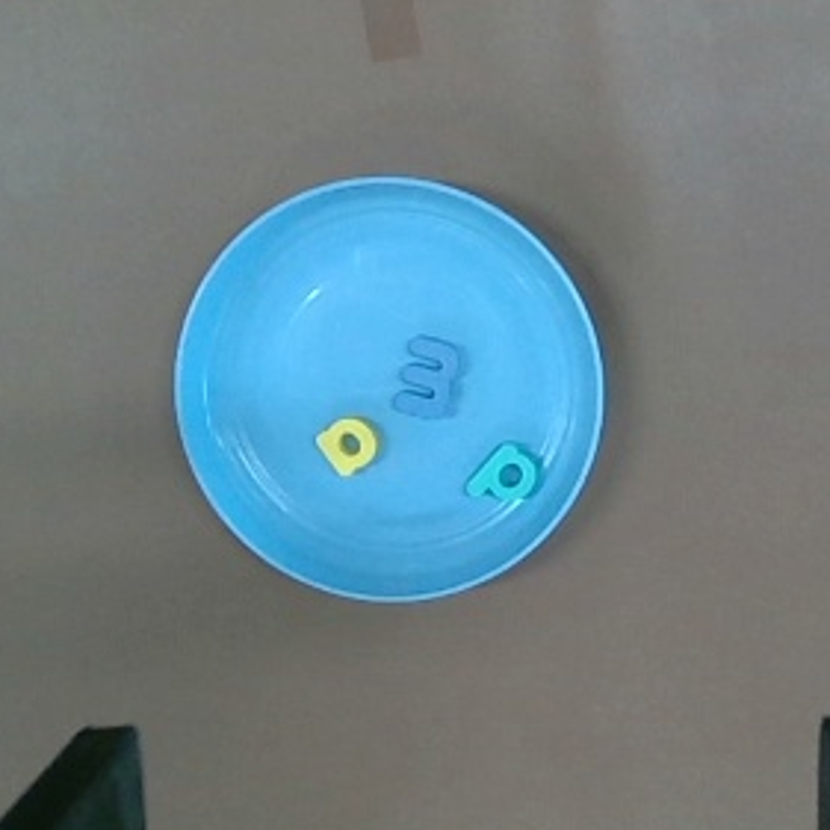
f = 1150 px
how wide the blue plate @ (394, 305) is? 19.5cm
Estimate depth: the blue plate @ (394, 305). 54.0cm
